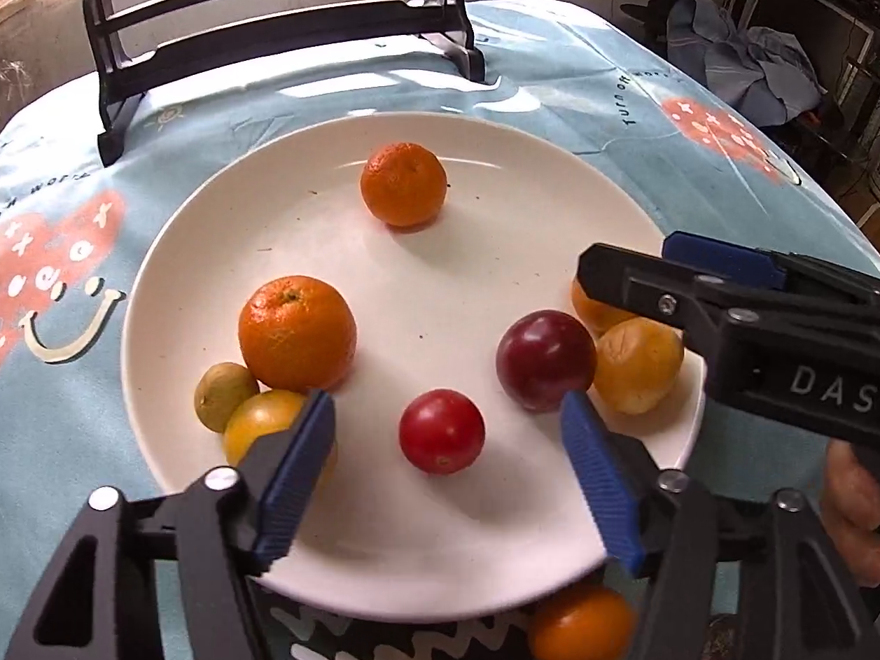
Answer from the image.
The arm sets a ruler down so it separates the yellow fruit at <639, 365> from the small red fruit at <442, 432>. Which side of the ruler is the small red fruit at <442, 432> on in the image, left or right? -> left
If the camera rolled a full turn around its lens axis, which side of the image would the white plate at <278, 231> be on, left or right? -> left
